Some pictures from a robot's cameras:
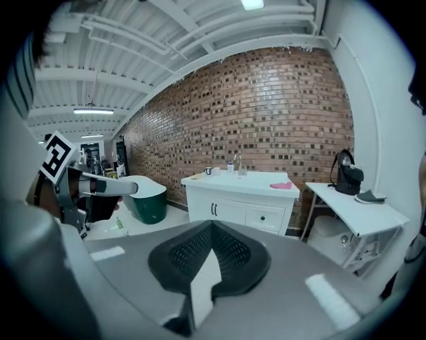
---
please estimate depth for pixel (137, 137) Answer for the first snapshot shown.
235 centimeters
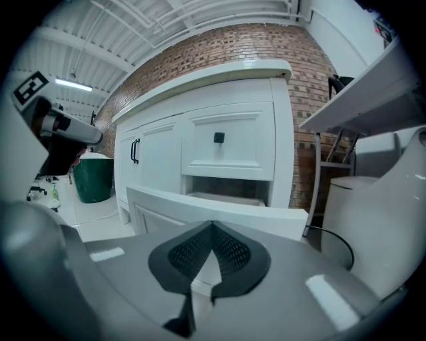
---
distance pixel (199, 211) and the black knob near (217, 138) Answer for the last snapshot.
21 centimeters
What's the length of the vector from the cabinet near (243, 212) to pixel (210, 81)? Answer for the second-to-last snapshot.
168 centimeters
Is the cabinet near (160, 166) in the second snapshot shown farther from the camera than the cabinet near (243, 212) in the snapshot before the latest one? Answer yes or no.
no
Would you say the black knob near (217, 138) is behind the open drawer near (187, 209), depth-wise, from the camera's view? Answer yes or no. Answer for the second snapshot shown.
yes
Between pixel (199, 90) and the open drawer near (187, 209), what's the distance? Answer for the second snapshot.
38 centimeters
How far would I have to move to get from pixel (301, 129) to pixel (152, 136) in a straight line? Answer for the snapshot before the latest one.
259 centimeters
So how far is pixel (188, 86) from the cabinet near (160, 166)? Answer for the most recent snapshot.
32 centimeters
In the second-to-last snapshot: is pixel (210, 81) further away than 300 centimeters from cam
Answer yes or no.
no
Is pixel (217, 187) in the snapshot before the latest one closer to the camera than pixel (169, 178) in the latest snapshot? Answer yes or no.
no
